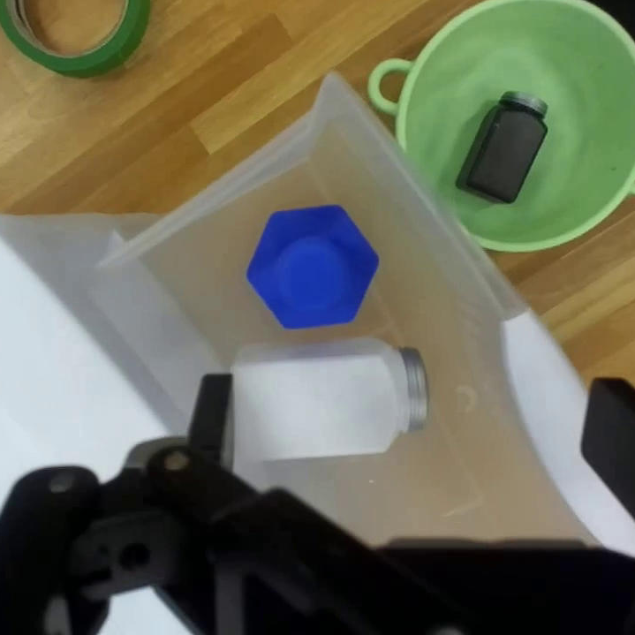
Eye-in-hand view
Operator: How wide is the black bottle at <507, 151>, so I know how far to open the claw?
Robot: around 0.041 m
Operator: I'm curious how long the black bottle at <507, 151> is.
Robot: around 0.070 m
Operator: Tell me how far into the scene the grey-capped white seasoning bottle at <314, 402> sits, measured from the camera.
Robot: around 0.219 m
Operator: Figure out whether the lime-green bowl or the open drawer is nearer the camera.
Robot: the open drawer
